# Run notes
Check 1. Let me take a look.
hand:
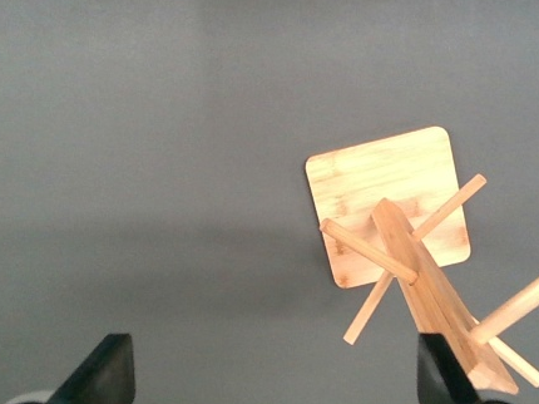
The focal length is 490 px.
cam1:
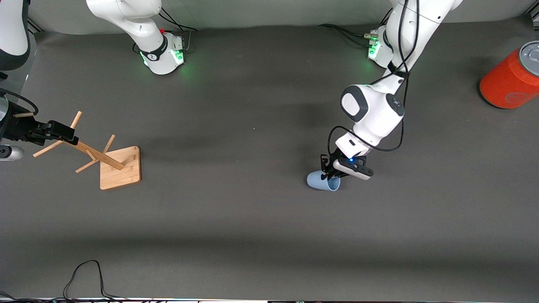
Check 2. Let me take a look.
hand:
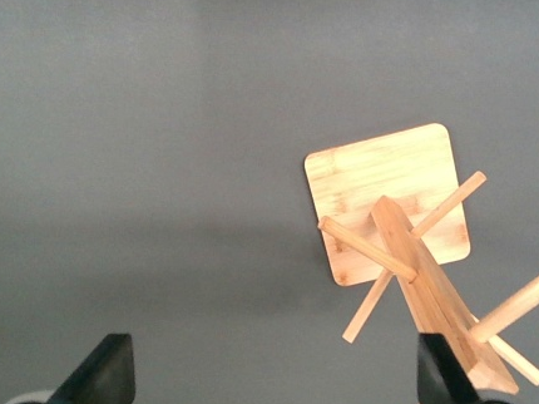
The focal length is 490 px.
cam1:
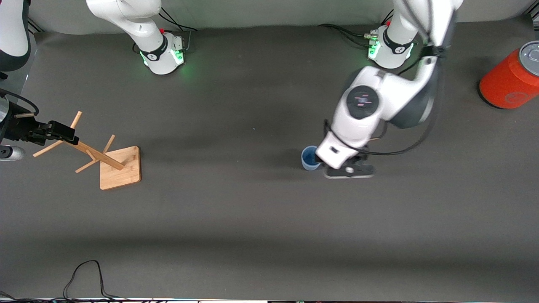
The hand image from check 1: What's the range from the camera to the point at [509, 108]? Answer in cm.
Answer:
about 51.7 cm
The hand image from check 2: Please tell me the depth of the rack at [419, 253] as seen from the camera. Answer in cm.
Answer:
about 35.9 cm
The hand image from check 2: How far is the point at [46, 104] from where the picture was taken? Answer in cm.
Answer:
about 55.8 cm
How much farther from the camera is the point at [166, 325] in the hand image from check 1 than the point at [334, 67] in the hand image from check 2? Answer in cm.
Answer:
9.1 cm
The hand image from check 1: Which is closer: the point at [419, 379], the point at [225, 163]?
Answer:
the point at [419, 379]
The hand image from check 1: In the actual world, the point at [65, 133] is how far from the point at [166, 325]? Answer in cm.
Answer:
about 25.8 cm
